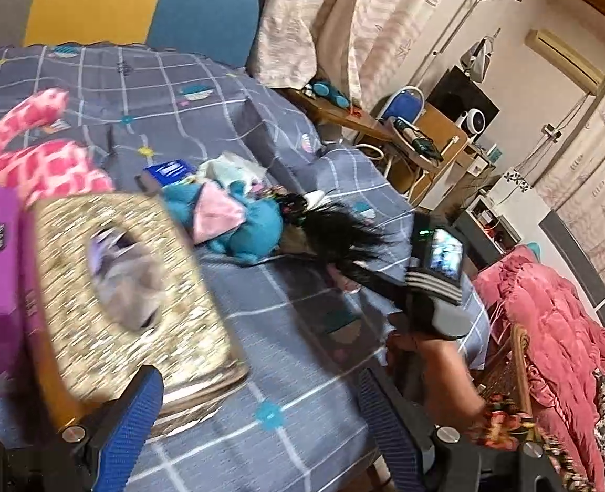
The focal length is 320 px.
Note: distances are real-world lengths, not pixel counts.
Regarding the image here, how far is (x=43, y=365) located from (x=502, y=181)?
3.151 meters

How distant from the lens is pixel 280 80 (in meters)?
1.107

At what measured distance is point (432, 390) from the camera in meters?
0.281

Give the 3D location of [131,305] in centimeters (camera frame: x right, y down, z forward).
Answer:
(-9.3, 3.1, 15.7)

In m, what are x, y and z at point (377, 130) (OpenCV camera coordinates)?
(0.336, -0.506, 1.324)

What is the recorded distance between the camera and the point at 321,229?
388 mm

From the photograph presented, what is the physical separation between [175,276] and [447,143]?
231.7 centimetres

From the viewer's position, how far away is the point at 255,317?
0.335m

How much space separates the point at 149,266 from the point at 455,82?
2647 millimetres

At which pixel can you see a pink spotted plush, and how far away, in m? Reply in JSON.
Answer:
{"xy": [1, 171], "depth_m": 0.176}

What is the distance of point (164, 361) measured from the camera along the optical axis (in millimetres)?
148

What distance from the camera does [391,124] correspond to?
1.856 meters

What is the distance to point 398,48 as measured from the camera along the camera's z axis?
4.585ft

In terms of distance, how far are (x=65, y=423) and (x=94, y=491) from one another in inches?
3.52

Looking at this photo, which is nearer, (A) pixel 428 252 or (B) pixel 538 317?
(A) pixel 428 252

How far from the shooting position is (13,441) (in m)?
0.127

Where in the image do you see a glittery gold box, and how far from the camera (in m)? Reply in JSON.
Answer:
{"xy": [127, 286], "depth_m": 0.162}

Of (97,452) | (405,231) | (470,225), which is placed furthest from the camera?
(470,225)

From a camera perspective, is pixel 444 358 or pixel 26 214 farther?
pixel 444 358
